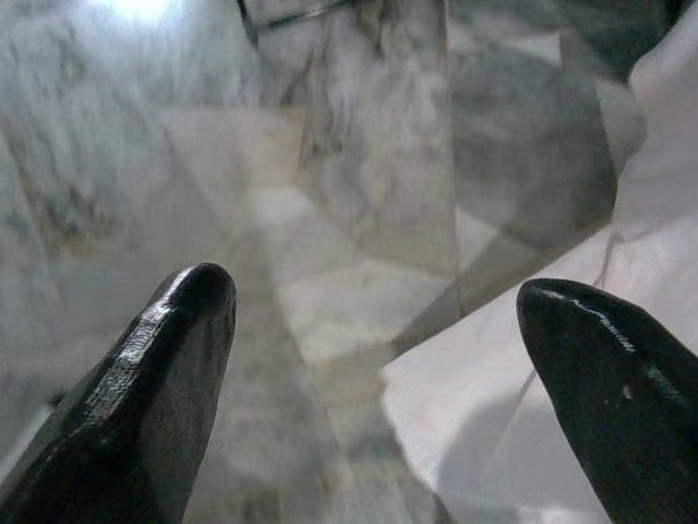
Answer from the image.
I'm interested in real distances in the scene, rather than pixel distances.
dist the point at column 220, row 107 to the point at column 555, row 166? Reply in plain English.
Answer: The distance is about 68.6 cm.
Between the point at column 474, row 19 and the point at column 97, row 150, how far is it? Reply in plain English.
Answer: That's roughly 86.8 cm.
Compare the depth of the point at column 307, row 472 and the point at column 220, row 107. Which is farther? Reply in plain English.
Answer: the point at column 220, row 107
How far away from the viewer does the point at column 213, row 221 sit? Reply in plain English.
Answer: That's 81.3 cm.
How far back from the lens is the point at column 474, row 19? Reply in plain English.
Answer: It's about 99.7 cm away.
distance camera the point at column 555, row 166
Reply in plain English.
Answer: Approximately 84.1 cm.
